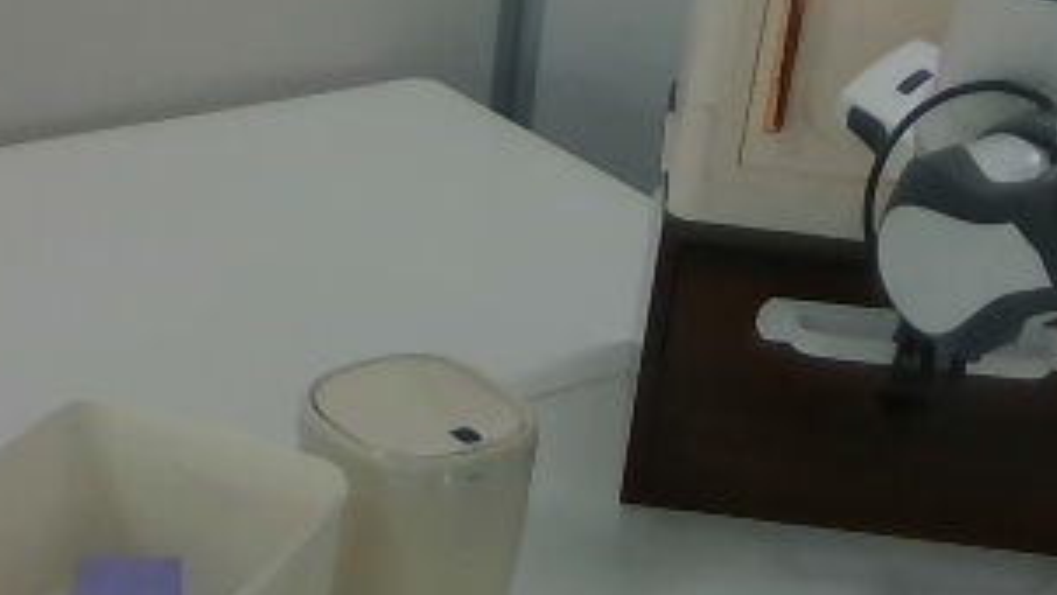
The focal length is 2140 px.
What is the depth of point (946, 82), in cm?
109.0
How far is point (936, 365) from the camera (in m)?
1.24
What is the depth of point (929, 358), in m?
1.24
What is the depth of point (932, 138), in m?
1.13
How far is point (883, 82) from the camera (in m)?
1.18
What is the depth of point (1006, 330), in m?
1.01
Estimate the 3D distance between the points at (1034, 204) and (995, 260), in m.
0.04
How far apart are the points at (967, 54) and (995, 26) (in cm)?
2.8
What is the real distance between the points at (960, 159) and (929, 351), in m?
0.24
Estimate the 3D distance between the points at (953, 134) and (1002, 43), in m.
0.08
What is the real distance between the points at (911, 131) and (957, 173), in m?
0.16
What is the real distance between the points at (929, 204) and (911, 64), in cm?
20.9
